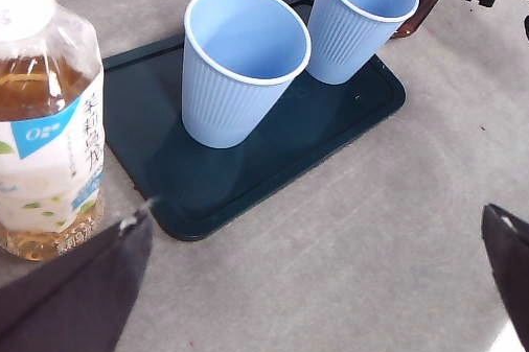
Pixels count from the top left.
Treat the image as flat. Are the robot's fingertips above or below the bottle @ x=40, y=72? Below
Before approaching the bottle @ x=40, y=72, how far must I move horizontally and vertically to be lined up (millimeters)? Left by 98 millimeters, up by 24 millimeters
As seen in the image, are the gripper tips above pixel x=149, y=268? Yes
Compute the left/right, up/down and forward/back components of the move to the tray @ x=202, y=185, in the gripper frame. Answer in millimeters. Left by 88 millimeters, down by 108 millimeters, forward by 207 millimeters
